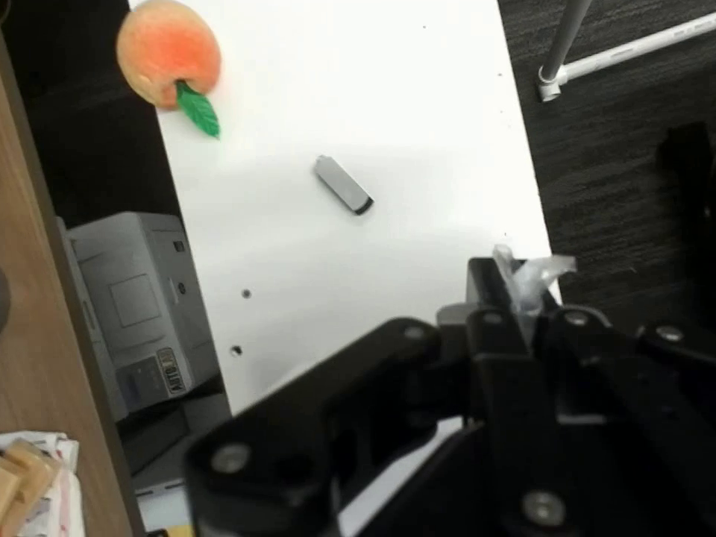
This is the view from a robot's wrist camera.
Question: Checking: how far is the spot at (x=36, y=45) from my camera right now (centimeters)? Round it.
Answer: Its depth is about 136cm.

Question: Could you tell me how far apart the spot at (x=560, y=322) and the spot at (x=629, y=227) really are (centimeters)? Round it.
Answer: I get 118cm.

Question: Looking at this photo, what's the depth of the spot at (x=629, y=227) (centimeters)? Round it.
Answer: 117cm, roughly.

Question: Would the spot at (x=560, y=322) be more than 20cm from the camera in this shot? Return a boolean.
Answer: false

